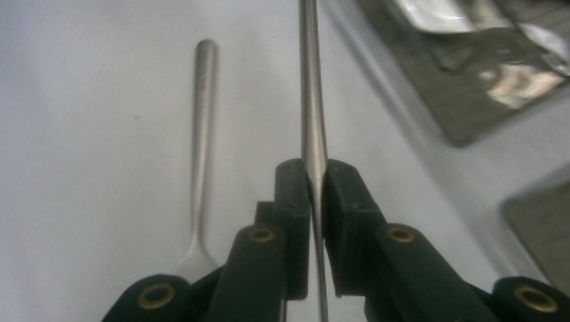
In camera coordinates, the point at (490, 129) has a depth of 19.3 cm.
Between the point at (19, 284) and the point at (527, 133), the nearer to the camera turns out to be the point at (19, 284).
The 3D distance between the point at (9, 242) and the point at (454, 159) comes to 24.7 cm.
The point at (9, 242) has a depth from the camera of 15.7 cm.
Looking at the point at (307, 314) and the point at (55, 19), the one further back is the point at (55, 19).
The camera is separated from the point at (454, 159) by 18.6 cm.
